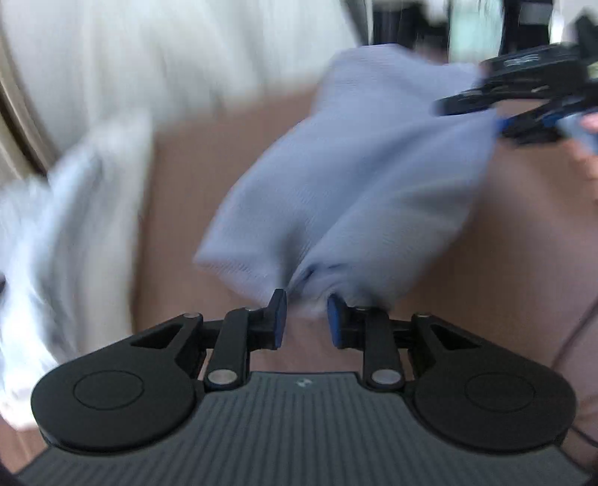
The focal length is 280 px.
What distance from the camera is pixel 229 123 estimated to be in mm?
449

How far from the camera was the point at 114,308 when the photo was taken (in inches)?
8.25

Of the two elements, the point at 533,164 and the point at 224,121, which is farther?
the point at 224,121

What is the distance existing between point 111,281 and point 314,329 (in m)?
0.195

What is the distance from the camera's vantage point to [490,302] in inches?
7.60

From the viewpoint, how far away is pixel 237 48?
57.3 centimetres

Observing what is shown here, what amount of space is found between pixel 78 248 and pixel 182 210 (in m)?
0.138

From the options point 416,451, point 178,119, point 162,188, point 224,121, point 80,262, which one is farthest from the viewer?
point 178,119

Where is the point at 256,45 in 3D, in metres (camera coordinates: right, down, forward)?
(-0.119, -0.521, 0.606)

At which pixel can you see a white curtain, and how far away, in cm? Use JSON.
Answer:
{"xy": [150, 56], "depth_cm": 51.0}

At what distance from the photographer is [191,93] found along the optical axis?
61.7 cm

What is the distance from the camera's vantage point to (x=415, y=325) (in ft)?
0.296

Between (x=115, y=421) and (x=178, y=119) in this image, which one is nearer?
(x=115, y=421)

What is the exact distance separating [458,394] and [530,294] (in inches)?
8.64

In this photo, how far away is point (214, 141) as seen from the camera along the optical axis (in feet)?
1.363

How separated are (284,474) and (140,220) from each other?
1.098ft

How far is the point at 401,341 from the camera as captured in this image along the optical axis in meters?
0.094

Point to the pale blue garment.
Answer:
(359, 187)

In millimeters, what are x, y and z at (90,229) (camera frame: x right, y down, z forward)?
(-225, -12, 236)
